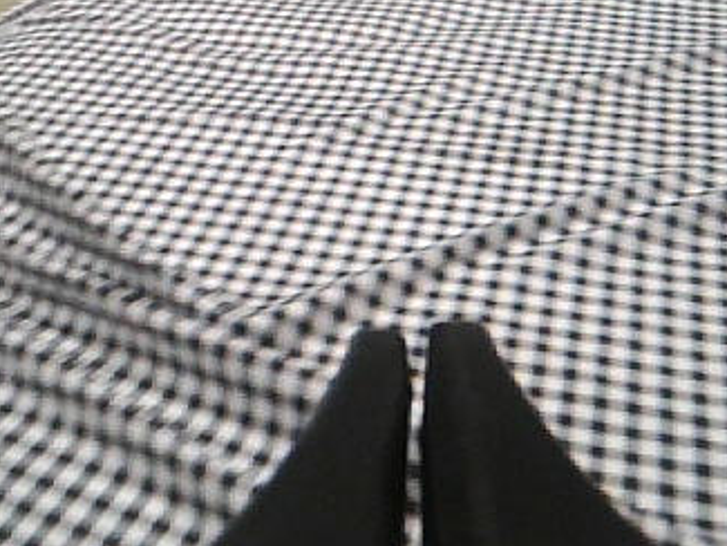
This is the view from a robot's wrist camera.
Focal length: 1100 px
What's the distance from my viewpoint to point column 459, row 455 in inches? Reply in plain English.
Answer:
The camera is separated from point column 459, row 455 by 4 inches.
At what distance from the camera does point column 88, row 61 appear in inches? Reply in plain English.
Answer:
The depth at point column 88, row 61 is 44 inches.
Find out if point column 231, row 500 is farther than 10 inches from the camera
Answer:
Yes.
Compute the depth of point column 508, row 144 in camera coordinates. Give it in inches. Reply in plain English.
Answer:
The range from the camera to point column 508, row 144 is 38 inches.
Depth estimate for point column 162, row 439, please. Give it in inches. Reply in plain English.
Answer:
Relative to the camera, point column 162, row 439 sits at a depth of 27 inches.
Estimate depth: point column 209, row 204. Give it in inches. Reply in plain English.
Answer:
Seen from the camera, point column 209, row 204 lies at a depth of 35 inches.
Checking: how far is point column 16, row 292 from my camera right now in inches? Reply in plain English.
Answer:
From the viewpoint of this photo, point column 16, row 292 is 33 inches away.
